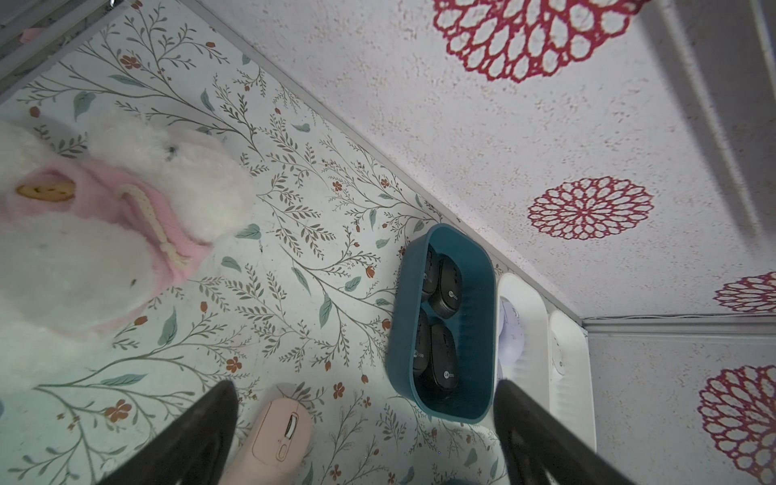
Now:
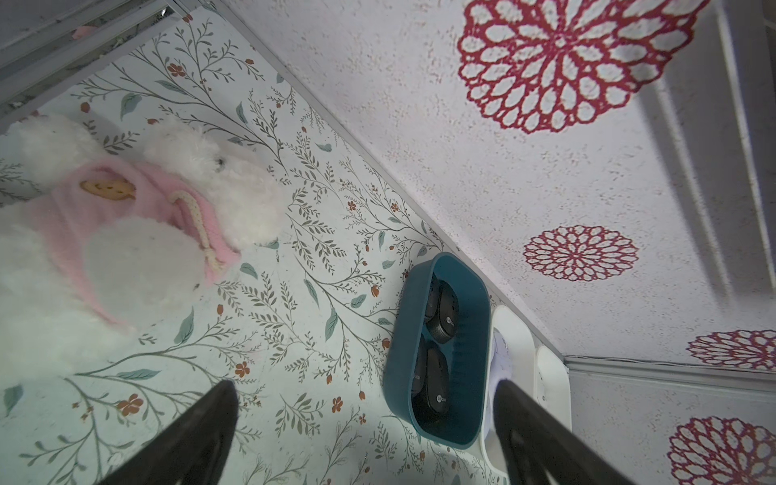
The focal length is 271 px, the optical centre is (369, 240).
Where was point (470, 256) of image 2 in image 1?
[472, 226]
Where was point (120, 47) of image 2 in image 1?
[68, 45]
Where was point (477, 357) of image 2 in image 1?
[484, 329]
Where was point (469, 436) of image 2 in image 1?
[481, 410]
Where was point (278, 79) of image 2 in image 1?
[244, 60]
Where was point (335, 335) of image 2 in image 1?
[331, 321]
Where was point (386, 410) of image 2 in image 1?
[391, 391]
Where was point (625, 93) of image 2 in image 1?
[623, 18]
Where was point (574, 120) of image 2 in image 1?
[567, 59]
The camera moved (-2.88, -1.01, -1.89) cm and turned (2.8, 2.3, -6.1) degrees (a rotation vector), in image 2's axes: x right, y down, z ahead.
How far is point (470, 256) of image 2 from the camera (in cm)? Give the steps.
Same point in image 1: (472, 226)
Lens distortion: small
Corrected for the turn = (472, 226) rotated by (-2.8, -2.3, 6.1) degrees = (460, 250)
Parallax in x = 460 - 470 = -10 px
Pixels from centre = 460 - 369 = 91 px
Depth = (focal length × move right - pixels from centre × move ahead) / parallax = (271 × (-2.88) - 91 × (-1.89)) / (-10) = (-780.48 - (-171.99)) / (-10) = -608.49 / (-10) = 60.8 cm
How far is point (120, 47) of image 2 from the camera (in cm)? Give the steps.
Same point in image 1: (68, 45)
Lens distortion: small, but non-square pixels can throw off triangulation
Depth by eye ≈ 28.4 cm
